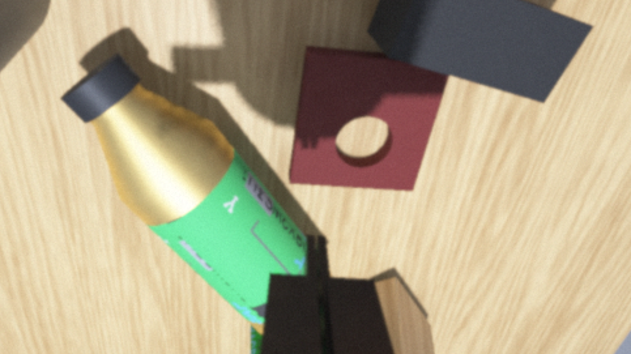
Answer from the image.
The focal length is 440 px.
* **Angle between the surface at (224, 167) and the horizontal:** 64°
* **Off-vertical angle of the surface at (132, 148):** 65°
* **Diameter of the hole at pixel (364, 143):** 1.1 in
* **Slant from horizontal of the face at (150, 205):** 15°
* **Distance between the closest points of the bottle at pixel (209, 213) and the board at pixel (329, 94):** 0.4 in
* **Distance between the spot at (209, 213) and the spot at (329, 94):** 3.1 in
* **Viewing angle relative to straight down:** 34°
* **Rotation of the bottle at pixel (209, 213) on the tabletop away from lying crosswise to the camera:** 60°
